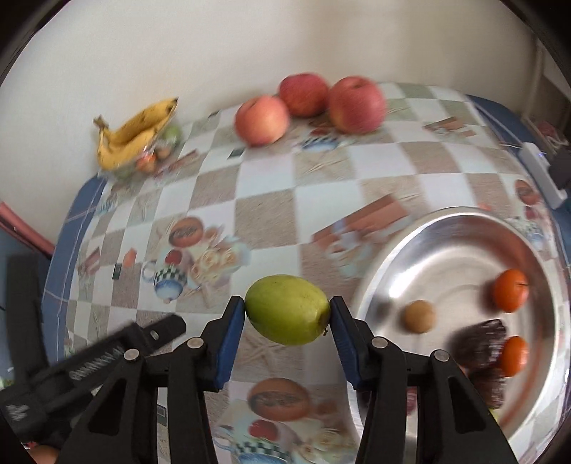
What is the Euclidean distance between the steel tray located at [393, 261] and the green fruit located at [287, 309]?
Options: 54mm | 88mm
88mm

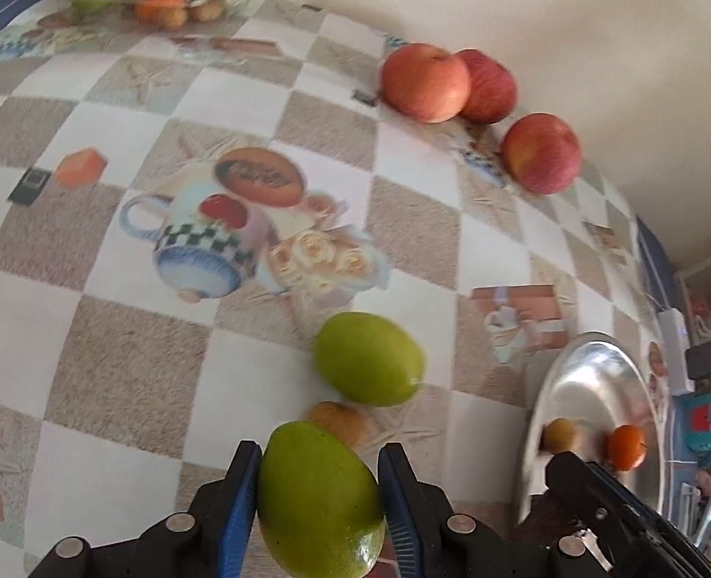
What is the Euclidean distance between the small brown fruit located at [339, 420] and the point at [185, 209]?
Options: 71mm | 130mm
130mm

